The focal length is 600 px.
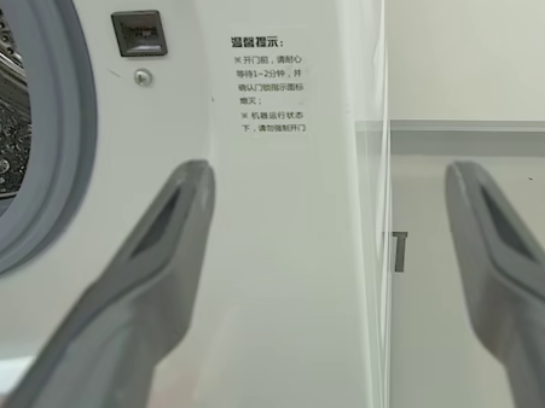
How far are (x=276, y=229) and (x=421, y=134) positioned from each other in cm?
77.0

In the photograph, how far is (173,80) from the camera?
0.27 m

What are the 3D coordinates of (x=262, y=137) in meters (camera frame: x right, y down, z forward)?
(-0.004, -0.030, 0.258)

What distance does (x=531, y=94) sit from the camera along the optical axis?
85.9cm

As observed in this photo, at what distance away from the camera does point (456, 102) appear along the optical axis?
88.8 cm

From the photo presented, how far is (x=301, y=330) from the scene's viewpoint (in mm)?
327

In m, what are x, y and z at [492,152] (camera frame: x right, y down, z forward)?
(0.368, -0.088, 0.974)

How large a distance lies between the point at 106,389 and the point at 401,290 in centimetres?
70.9

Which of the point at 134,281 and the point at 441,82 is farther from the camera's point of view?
the point at 441,82

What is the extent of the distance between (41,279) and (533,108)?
75.9cm

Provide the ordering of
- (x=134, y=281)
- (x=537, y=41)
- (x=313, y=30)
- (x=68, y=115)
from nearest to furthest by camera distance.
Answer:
(x=134, y=281) → (x=313, y=30) → (x=68, y=115) → (x=537, y=41)

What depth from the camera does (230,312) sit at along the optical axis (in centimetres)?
32.6

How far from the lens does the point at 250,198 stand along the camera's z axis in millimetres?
279

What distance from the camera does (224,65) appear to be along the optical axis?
9.47 inches

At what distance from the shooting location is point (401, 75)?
34.60 inches

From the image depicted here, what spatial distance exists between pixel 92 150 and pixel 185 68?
0.238 ft

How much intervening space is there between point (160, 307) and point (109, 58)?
0.21m

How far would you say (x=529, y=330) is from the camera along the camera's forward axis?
78 millimetres

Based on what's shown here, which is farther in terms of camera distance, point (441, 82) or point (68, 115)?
point (441, 82)

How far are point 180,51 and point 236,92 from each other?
3.4 cm

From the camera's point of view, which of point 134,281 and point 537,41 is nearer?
point 134,281

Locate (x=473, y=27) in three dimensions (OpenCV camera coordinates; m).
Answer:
(0.285, -0.254, 0.818)

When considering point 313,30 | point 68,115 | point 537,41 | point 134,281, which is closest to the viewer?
point 134,281
